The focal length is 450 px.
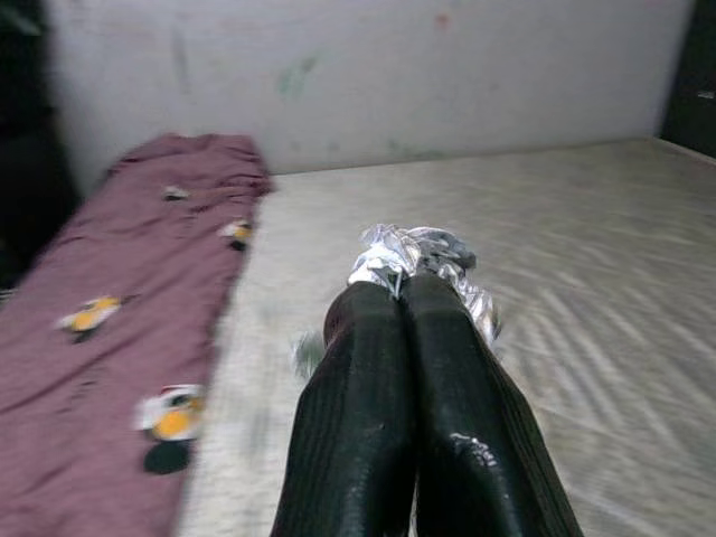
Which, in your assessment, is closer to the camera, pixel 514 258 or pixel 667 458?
pixel 667 458

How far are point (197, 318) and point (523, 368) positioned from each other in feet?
1.607

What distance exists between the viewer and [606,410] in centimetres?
54.2

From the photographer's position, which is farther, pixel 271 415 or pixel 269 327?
pixel 269 327

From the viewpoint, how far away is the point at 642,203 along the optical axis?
3.351ft

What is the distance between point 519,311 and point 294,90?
89.4 cm

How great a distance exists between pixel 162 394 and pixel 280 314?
224 millimetres

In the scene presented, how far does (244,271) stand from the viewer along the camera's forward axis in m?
0.879

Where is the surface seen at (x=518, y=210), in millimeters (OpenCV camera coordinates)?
(361, -123, 1025)

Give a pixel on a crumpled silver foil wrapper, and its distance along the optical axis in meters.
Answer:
(420,252), 0.114 meters

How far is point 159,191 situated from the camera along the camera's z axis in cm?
109.7

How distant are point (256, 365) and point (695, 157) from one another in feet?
4.275

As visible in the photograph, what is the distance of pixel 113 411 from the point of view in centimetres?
56.7

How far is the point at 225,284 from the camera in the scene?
2.679 feet

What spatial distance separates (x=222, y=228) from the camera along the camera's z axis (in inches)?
38.19

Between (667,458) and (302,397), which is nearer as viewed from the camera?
(302,397)

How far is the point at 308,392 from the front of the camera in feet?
0.217

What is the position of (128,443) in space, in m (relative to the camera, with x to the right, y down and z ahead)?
(-0.266, 0.206, 0.523)
